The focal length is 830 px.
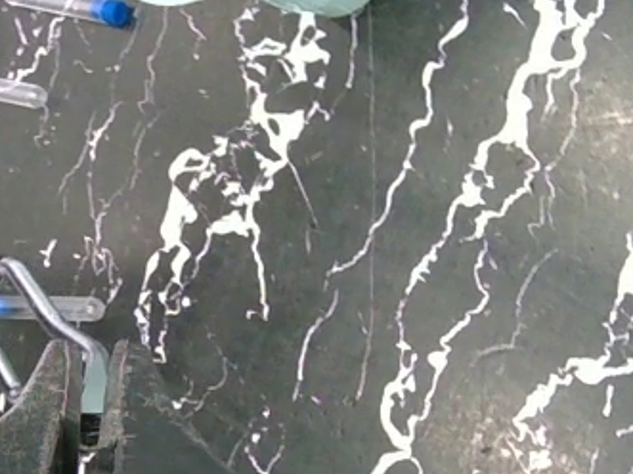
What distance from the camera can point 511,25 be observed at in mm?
352

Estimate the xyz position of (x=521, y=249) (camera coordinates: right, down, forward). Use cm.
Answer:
(7.8, 0.5, 34.8)

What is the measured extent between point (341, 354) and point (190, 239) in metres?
0.093

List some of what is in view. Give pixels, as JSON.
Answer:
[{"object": "rod", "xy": [69, 329]}]

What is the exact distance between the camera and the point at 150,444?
0.091m

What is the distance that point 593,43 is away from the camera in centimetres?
34.0

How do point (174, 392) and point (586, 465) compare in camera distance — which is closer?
point (586, 465)

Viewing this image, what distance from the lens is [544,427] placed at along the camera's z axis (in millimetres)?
343

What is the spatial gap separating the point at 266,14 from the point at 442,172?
0.112m

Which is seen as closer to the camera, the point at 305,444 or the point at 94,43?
the point at 305,444

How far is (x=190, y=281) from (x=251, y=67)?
0.107m

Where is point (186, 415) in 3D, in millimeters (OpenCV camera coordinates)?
(-65, 88, 403)

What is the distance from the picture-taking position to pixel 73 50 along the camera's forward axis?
17.11 inches

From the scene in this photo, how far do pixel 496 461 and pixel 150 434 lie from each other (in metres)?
0.279

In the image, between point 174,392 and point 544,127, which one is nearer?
point 544,127

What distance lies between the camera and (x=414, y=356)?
0.363 m

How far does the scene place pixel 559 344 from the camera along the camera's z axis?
0.342 m

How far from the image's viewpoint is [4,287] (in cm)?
45.0
